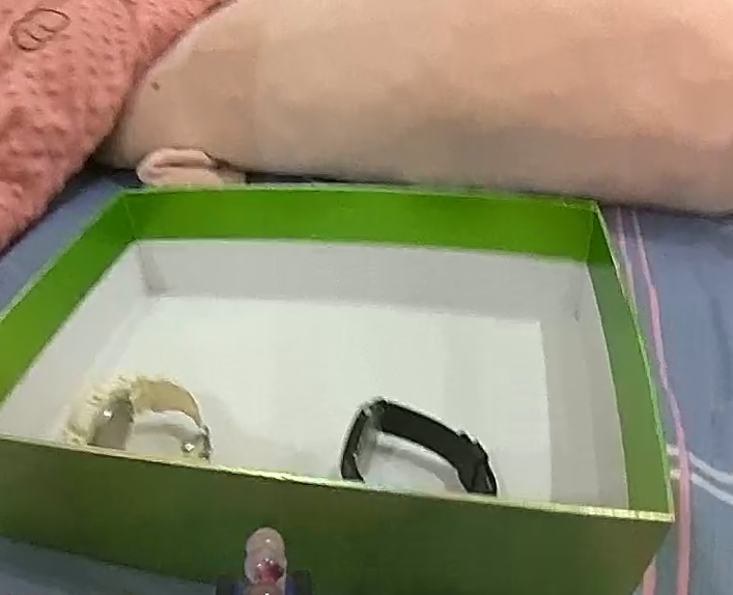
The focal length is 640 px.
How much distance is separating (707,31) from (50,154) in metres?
0.53

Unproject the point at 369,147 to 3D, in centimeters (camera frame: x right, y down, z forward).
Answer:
(0.5, -11.4, 47.9)

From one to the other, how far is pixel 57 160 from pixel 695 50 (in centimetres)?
51.2

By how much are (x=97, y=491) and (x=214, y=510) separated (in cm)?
4.5

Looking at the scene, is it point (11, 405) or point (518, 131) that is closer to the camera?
point (11, 405)

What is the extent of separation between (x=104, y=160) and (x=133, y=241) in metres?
0.25

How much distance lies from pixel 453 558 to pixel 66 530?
15.1 centimetres

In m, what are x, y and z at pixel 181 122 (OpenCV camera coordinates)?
(-0.153, -0.156, 0.525)

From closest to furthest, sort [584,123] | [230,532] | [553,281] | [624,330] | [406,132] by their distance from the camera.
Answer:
[230,532] < [624,330] < [553,281] < [584,123] < [406,132]

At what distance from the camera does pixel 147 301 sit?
389mm

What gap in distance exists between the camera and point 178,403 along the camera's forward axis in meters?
0.28

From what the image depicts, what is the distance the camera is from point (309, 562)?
19.9cm

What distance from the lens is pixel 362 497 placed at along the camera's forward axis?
0.17 m

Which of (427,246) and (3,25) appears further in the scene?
(3,25)

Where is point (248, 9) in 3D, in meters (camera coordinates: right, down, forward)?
(-0.096, -0.268, 0.538)

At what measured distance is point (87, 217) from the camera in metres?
0.51

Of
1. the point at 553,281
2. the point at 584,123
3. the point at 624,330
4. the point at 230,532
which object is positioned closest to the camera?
the point at 230,532

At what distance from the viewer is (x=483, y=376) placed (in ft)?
1.05

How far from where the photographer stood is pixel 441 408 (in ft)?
0.99

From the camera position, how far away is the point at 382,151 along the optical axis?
0.48m

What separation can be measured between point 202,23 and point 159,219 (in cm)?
29.7

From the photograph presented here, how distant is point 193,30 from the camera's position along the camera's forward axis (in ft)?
1.84

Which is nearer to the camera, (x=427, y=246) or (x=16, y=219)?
(x=427, y=246)
